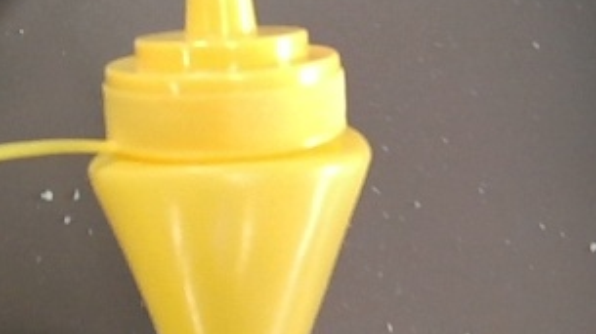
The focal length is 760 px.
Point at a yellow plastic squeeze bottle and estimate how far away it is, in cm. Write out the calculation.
Pixel: (229, 176)
Edge pixels: (132, 271), (355, 206)
Size in pixels = √((355 − 132)² + (271 − 206)²) = 232 px
Real size ≈ 3.7 cm
Distance = focal length × real size ÷ size in pixels = 760 × 3.7 ÷ 232 = 12.1 cm
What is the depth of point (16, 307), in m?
0.355
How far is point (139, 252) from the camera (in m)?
0.116
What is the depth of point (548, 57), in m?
0.396
